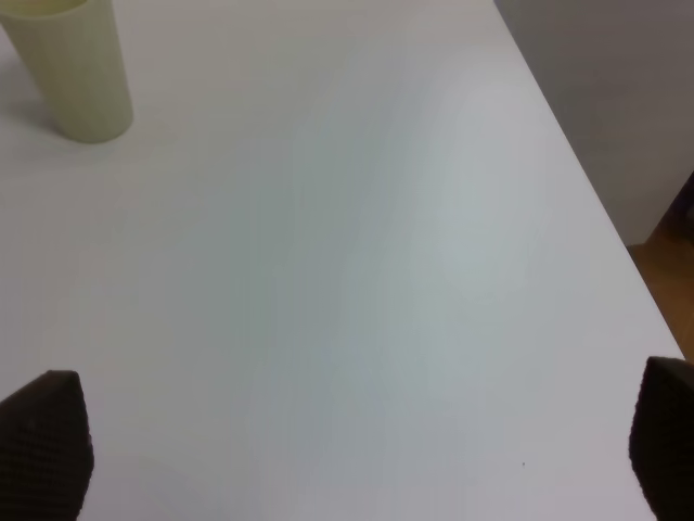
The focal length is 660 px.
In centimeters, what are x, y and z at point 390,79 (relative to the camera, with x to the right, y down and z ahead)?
(3.6, -15.6, 56.8)

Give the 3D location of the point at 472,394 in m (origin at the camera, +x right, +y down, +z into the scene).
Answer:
(0.071, 0.077, 0.385)

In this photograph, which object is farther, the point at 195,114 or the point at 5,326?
the point at 195,114

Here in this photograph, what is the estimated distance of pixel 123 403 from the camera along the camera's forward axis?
363 mm

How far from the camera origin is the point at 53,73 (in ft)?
1.402

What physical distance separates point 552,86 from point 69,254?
2.254ft

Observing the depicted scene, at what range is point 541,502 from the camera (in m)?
0.349

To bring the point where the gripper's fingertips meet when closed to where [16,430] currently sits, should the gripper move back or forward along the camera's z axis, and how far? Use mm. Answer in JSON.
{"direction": "back", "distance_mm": 26}

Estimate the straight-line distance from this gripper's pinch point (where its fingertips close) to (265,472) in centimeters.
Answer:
24.4

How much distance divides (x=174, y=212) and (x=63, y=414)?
357mm

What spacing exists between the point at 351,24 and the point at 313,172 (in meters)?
0.200

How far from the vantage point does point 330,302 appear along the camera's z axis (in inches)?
16.40

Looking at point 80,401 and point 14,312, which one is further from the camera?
point 14,312

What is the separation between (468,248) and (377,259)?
0.065 metres

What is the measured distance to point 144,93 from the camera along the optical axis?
527 millimetres

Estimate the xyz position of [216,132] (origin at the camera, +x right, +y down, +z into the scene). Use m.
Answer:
(-0.102, -0.098, 0.506)

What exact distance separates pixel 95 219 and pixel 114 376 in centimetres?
12.1

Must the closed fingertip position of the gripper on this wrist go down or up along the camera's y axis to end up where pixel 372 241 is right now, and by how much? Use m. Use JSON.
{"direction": "up", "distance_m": 0.044}

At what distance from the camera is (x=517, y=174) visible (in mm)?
507

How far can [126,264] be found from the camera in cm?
42.1

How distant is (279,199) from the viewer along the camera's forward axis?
469 mm

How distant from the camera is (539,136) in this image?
538 mm

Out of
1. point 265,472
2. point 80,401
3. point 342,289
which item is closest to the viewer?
point 80,401

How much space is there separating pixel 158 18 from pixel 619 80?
62.3cm

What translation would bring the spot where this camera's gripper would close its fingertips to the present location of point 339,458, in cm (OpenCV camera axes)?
(-0.7, 7.5, 23.4)

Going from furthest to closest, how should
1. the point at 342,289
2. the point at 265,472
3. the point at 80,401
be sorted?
the point at 342,289 > the point at 265,472 > the point at 80,401
